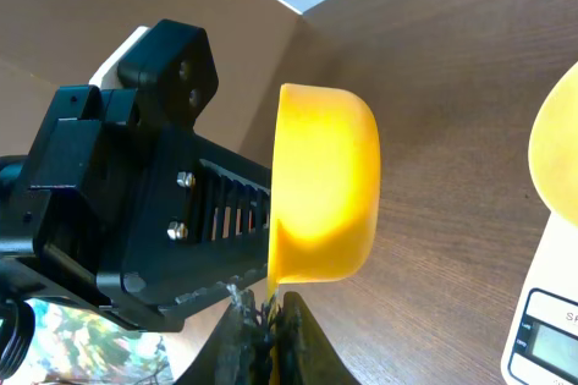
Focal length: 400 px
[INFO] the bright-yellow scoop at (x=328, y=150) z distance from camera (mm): 98
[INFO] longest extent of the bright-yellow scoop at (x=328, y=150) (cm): 5.2
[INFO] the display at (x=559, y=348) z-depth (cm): 22.0
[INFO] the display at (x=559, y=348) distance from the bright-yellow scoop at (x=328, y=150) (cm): 21.9
